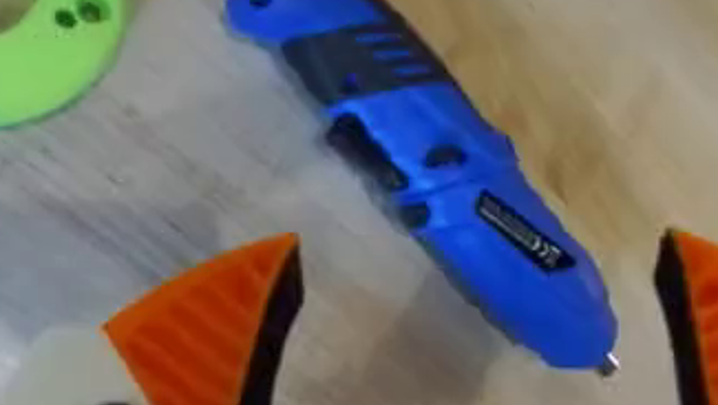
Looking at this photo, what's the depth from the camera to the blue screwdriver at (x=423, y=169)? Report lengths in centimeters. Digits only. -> 28.7
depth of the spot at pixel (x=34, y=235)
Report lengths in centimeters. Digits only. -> 27.3
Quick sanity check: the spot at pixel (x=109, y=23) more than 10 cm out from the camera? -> Yes.
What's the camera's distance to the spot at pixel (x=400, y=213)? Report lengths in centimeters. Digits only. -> 30.8
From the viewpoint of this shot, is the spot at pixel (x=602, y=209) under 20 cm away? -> No.
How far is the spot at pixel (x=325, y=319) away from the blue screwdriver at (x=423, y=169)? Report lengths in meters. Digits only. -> 0.073
